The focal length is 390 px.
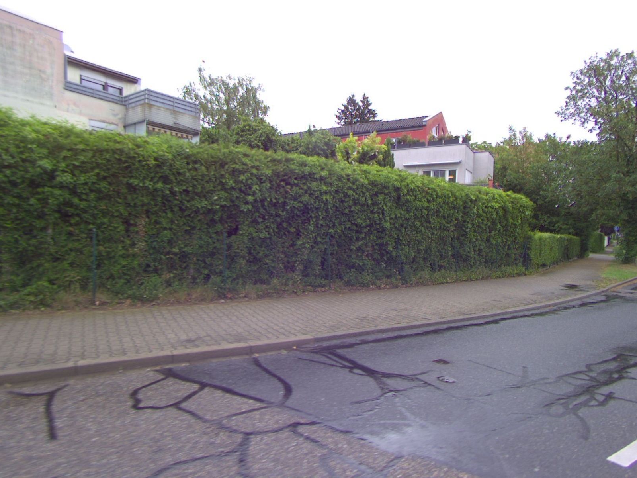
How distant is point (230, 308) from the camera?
22.8ft

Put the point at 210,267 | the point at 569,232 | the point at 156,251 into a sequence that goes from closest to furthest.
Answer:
the point at 156,251, the point at 210,267, the point at 569,232

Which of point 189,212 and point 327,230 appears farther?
point 327,230

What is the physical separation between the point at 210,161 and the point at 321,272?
12.5ft

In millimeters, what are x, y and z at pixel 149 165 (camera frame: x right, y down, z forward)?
(-3108, -1304, 7124)

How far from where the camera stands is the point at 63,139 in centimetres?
644

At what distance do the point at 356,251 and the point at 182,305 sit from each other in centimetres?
492

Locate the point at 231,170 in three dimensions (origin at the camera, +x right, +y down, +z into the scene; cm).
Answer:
(-178, -134, 797)

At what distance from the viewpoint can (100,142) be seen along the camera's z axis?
682cm

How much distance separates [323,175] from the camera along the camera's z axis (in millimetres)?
9230

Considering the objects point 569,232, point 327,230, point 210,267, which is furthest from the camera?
point 569,232

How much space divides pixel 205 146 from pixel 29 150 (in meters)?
2.95

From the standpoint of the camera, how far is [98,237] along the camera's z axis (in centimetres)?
706

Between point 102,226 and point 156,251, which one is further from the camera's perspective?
point 156,251

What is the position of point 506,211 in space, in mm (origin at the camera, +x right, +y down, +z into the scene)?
(7071, -1005, 14962)

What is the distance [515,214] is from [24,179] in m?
15.5

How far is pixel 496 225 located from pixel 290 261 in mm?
9248

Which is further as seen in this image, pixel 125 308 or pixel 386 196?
pixel 386 196

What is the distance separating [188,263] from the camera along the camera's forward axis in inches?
312

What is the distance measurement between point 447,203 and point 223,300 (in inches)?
310

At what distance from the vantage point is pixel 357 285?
33.3 feet

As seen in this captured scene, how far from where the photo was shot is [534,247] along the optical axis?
57.0 ft

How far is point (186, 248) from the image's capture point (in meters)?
7.88
